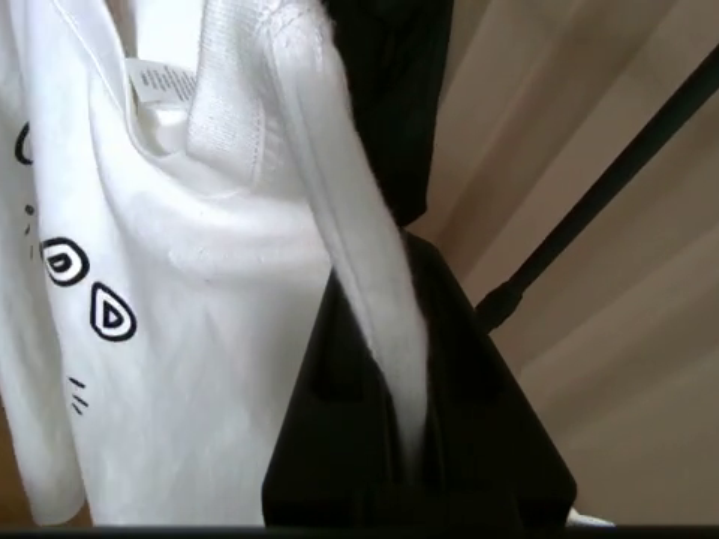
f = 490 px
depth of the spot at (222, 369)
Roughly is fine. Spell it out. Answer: Seven inches.
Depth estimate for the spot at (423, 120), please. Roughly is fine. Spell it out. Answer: Thirty-four inches.
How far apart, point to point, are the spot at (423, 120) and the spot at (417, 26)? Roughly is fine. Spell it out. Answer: Seven inches.
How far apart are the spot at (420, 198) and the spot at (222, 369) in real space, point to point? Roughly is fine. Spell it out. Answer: Thirty-five inches.
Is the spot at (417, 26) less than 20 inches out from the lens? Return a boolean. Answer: False
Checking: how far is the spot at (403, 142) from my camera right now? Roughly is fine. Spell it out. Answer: Thirty-five inches.
